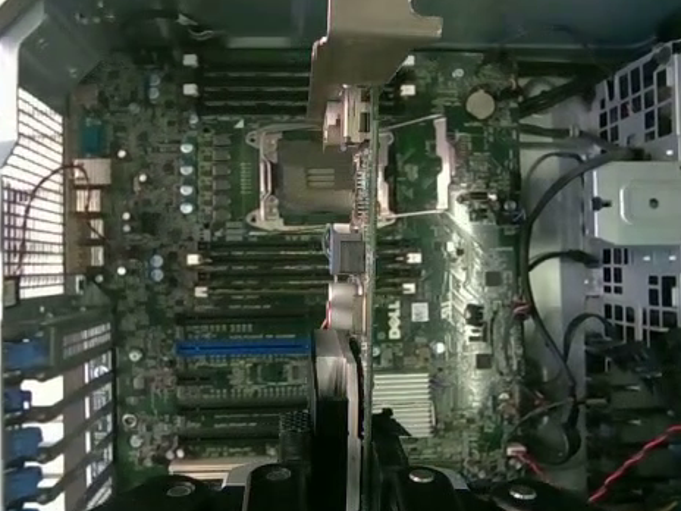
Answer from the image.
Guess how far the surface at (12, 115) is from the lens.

256 millimeters

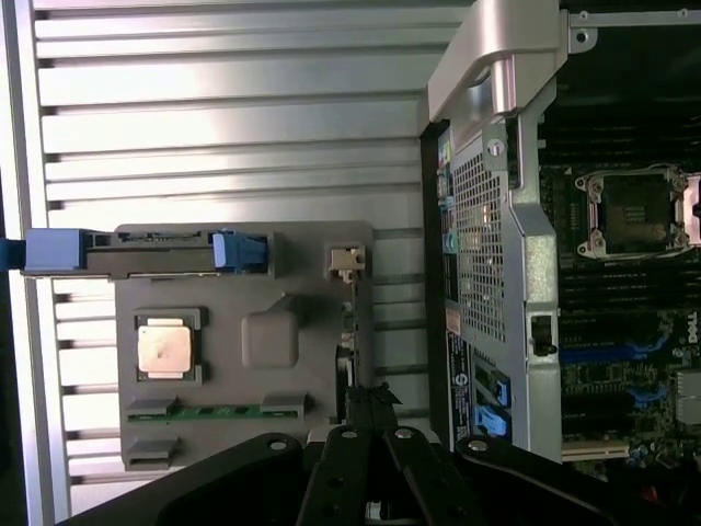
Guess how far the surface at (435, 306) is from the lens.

362 millimeters

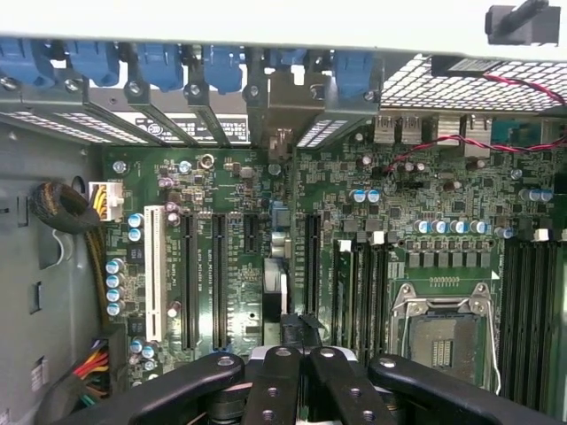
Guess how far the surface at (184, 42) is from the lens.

81 millimeters

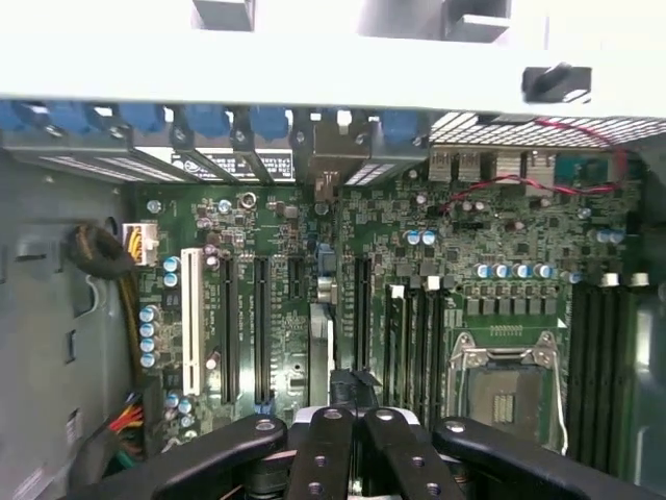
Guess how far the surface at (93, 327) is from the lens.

208 millimeters

